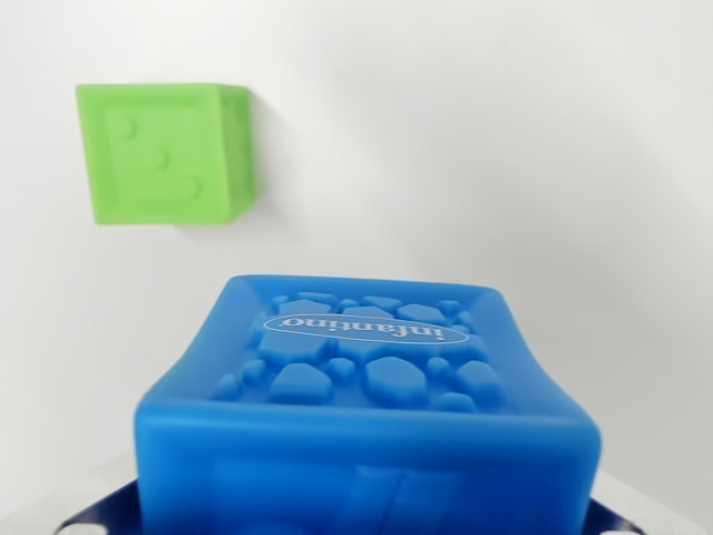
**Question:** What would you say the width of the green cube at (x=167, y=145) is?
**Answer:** ~2.7 inches

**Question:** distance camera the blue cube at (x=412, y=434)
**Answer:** ~2.7 inches

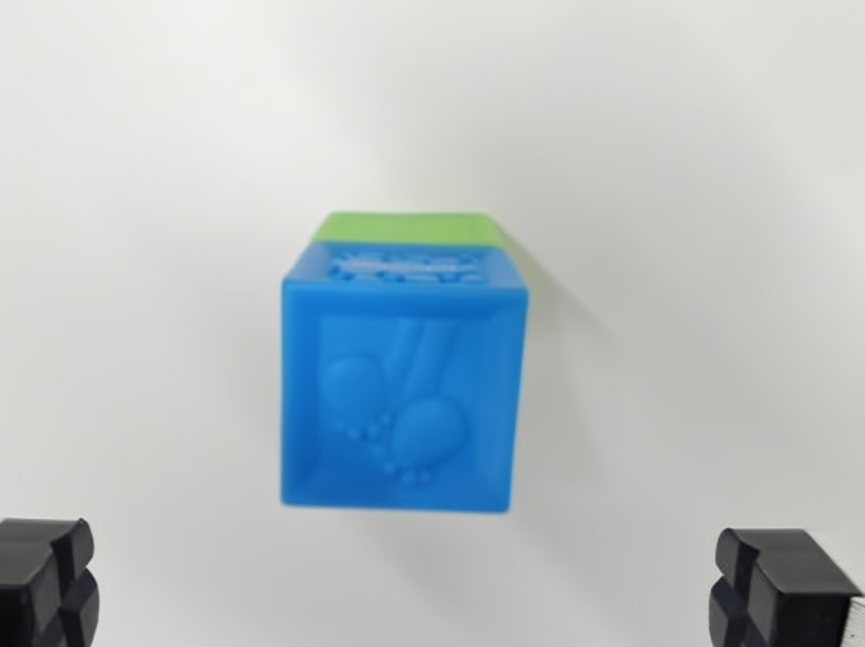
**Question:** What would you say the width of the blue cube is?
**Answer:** ~2.1 inches

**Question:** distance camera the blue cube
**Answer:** ~6.6 inches

